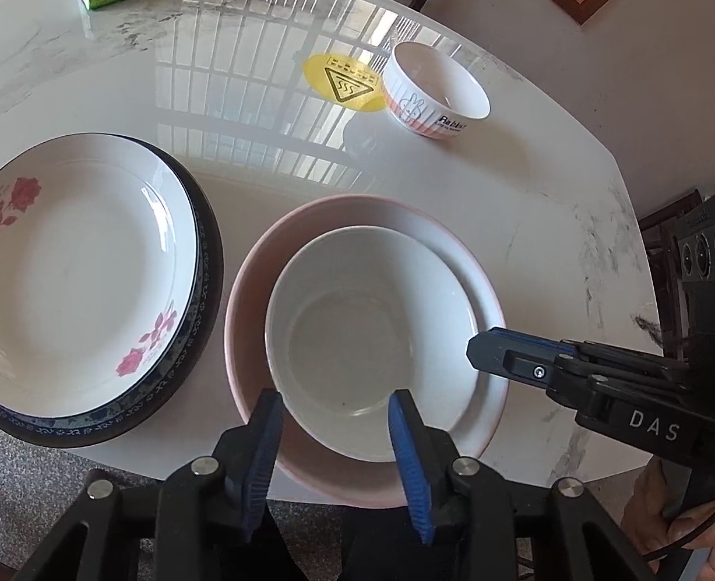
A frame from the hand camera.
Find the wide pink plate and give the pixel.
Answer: x=463, y=261
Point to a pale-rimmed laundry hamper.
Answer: no pale-rimmed laundry hamper in this image
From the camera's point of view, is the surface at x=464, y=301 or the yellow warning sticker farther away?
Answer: the yellow warning sticker
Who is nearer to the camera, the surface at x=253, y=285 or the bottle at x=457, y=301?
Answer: bottle not found
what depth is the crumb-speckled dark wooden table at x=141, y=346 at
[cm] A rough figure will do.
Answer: crumb-speckled dark wooden table not found
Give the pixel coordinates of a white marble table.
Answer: x=545, y=203
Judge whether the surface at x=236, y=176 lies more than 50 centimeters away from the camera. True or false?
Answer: false
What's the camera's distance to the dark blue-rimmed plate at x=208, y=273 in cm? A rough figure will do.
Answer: ~18 centimeters
